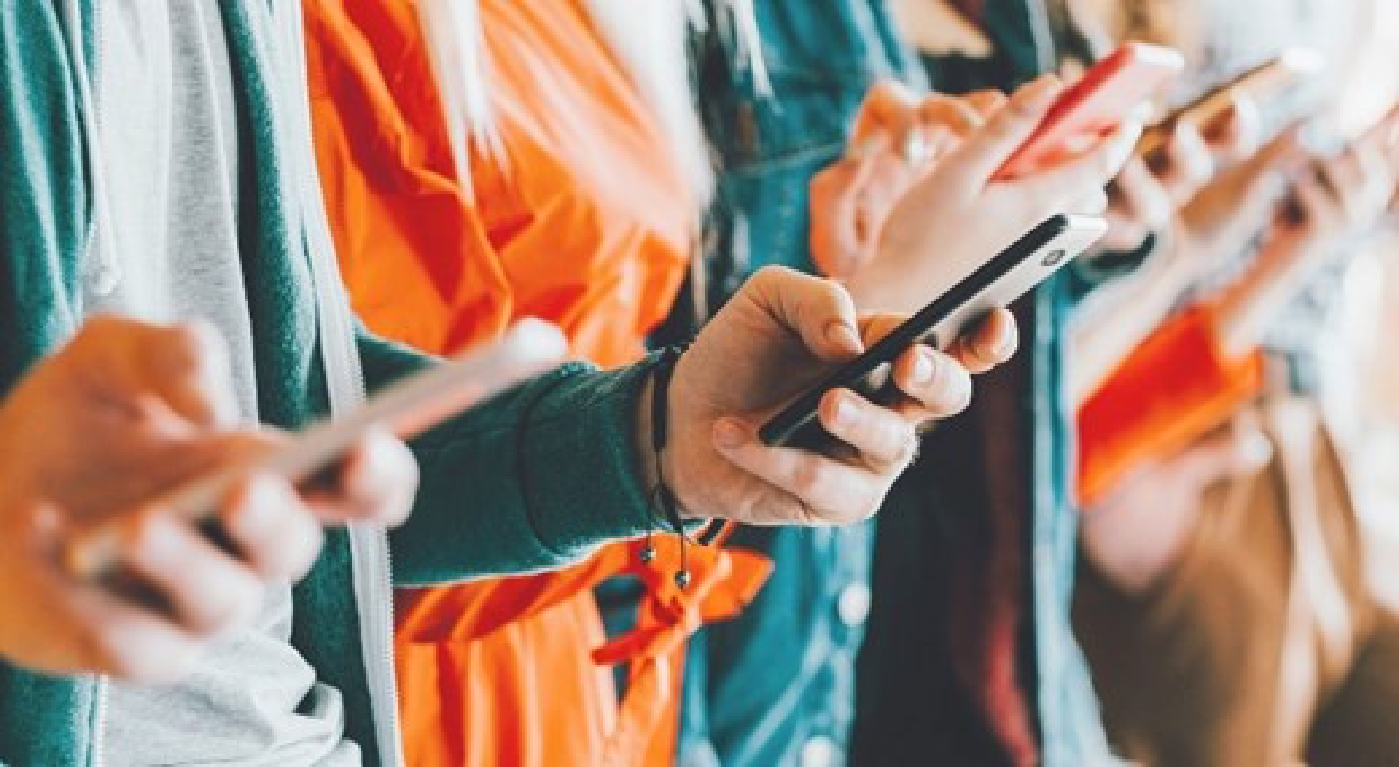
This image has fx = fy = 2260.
Prompt: i need the depth for point (90, 195)
Response: 725 mm.

Prompt: How far would I have to move to get from the black smartphone at (940, 324) to the black beaded bracelet at (657, 448) in a straight line?
Response: 132 mm.

Prompt: If you measured from the camera, how much farther would the black beaded bracelet at (657, 448) be than the smartphone at (348, 429)?
Response: 306 mm.

Prompt: Tell me how much more distant point (544, 466) is than point (6, 364).
Response: 174 mm.

Prompt: how far away is point (671, 117) from the camera in this shot
Response: 1101 mm.

